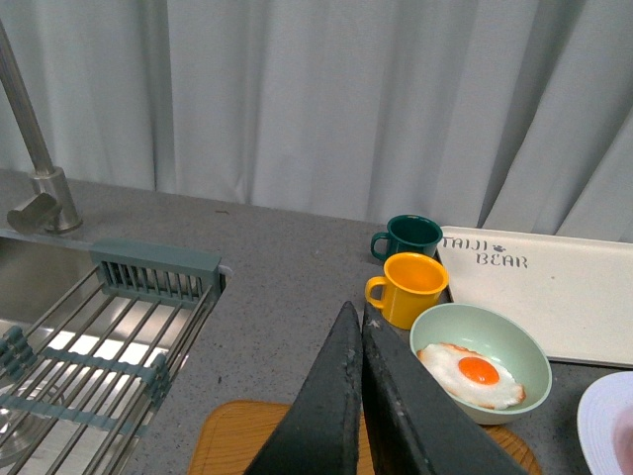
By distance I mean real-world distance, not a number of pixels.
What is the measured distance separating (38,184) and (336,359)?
2.089ft

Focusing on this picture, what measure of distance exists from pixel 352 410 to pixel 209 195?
27.41 inches

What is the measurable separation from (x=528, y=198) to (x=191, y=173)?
0.561 meters

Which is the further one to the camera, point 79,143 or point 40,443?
point 79,143

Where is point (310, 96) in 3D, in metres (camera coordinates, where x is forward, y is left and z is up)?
(0.588, 0.009, 0.219)

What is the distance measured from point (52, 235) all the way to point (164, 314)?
21.8 centimetres

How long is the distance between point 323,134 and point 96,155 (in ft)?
1.391

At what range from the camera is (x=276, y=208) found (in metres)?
0.711

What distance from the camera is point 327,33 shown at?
53.1cm

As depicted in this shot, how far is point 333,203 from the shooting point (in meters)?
0.682

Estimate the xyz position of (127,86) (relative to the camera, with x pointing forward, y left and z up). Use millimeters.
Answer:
(623, 300, 249)

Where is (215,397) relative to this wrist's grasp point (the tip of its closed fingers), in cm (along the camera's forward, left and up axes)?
(28.4, 10.9, -13.3)

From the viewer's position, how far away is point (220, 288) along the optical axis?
58.9 cm

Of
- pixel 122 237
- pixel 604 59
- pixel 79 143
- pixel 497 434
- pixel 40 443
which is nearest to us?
pixel 497 434

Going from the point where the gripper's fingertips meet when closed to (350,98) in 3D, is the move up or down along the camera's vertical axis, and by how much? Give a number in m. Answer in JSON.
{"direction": "up", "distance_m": 0.229}

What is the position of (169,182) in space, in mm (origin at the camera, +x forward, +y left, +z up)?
(734, 272, 113)

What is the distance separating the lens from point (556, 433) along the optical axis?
378mm

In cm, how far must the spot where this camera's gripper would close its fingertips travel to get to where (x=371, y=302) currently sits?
39.1

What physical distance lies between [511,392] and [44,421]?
0.505 meters

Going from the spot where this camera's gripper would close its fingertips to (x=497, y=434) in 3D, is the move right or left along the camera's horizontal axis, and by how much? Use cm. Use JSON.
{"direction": "right", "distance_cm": 15.5}

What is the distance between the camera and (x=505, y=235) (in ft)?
2.147

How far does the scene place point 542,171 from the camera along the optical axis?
1.915 feet

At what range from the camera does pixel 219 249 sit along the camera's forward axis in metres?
0.596

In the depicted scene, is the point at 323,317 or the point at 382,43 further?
the point at 382,43

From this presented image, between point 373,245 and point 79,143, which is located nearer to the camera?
point 373,245

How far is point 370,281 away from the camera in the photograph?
46.9 cm

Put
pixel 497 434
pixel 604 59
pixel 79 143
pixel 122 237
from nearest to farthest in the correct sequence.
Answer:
1. pixel 497 434
2. pixel 604 59
3. pixel 122 237
4. pixel 79 143
